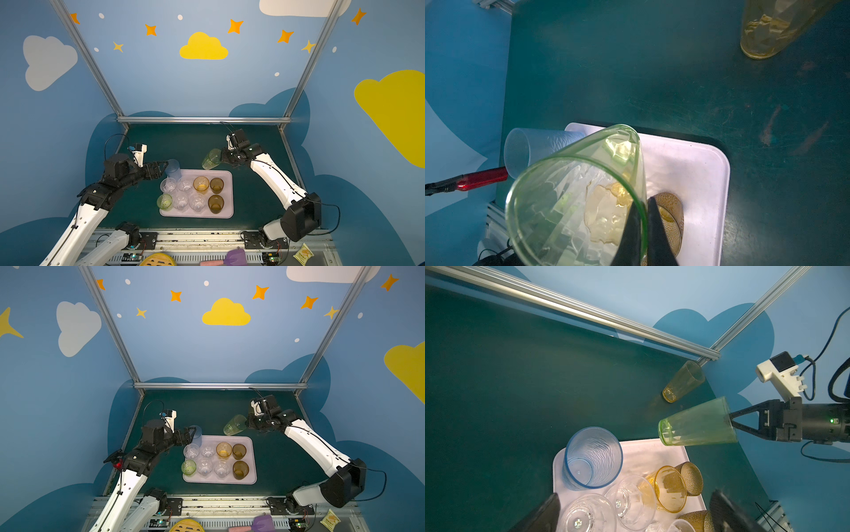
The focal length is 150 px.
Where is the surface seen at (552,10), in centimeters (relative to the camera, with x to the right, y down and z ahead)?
(-27.2, -32.4, 46.7)

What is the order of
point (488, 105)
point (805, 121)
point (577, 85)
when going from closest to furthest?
point (805, 121) → point (577, 85) → point (488, 105)

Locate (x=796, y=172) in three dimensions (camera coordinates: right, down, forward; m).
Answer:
(0.220, 0.066, 0.209)

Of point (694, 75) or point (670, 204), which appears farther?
point (694, 75)

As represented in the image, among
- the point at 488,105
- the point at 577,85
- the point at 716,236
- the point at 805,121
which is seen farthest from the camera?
the point at 488,105

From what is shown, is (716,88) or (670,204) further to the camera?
(716,88)

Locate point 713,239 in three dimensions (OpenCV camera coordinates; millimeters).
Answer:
(122, 182, 246)

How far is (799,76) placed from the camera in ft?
0.694

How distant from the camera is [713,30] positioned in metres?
0.261

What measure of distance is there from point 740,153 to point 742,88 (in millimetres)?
96

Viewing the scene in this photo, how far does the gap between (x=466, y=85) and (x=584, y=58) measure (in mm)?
447

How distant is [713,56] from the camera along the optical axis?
0.855ft

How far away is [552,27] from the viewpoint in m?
0.464

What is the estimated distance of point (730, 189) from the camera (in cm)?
24.1

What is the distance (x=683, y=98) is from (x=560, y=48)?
388 millimetres

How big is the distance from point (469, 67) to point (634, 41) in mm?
589

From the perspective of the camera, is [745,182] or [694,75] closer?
[745,182]

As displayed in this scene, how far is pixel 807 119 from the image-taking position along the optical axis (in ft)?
0.675

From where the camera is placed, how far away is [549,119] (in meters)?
0.448

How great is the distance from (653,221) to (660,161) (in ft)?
0.739

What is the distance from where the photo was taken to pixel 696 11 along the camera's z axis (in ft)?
0.904

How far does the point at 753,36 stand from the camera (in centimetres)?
19.1

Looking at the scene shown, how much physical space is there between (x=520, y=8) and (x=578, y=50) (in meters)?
0.386
